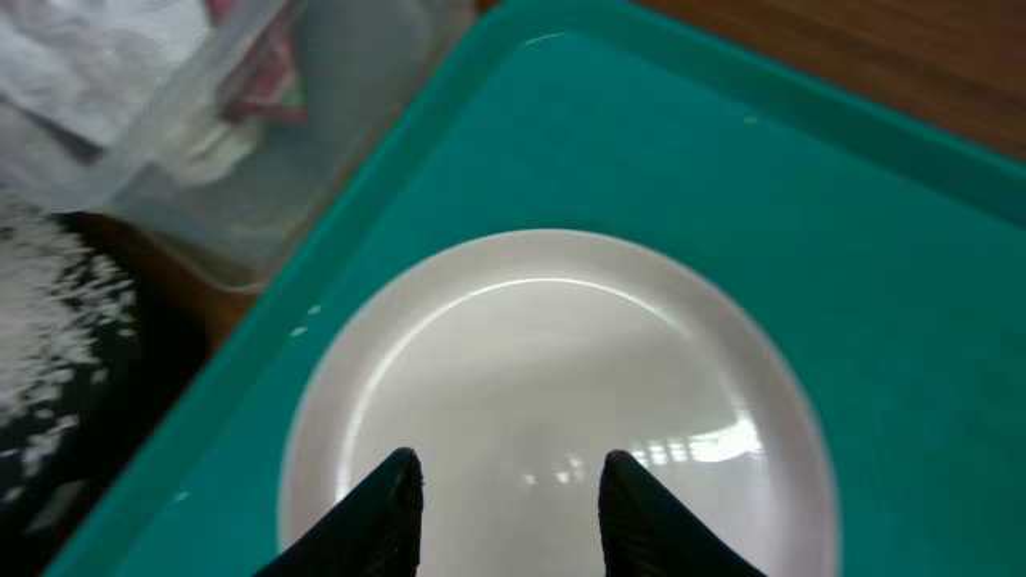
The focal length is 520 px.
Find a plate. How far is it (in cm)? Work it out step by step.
Pixel: (550, 350)
Edge pixels: (300, 403), (808, 403)
Size in the image = 808 - 300 = 508 px
Actual size: about 19.0 cm
Depth = focal length * actual size / size in the image = 520 * 19.0 / 508 = 19.4 cm
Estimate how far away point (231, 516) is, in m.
0.212
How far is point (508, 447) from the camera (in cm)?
20.0
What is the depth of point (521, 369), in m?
0.206
